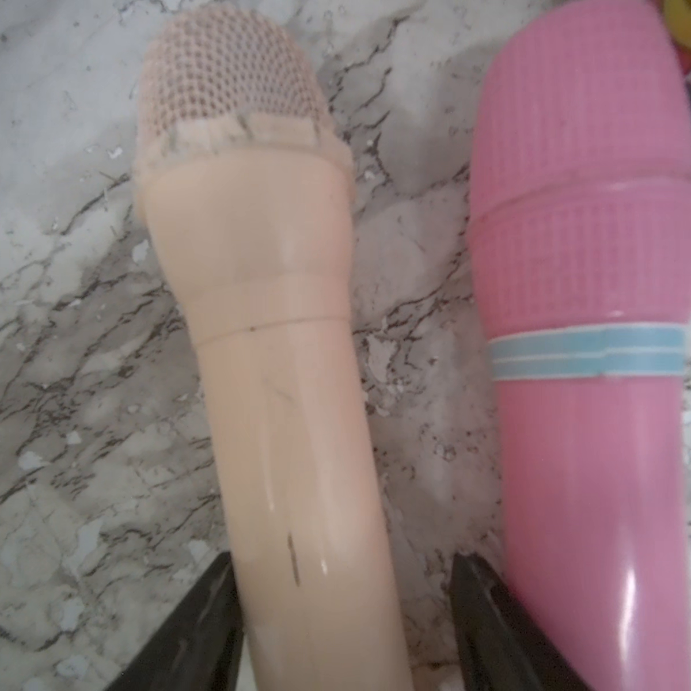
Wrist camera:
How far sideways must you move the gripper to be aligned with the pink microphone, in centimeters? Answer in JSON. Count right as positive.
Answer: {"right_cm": 4.7}
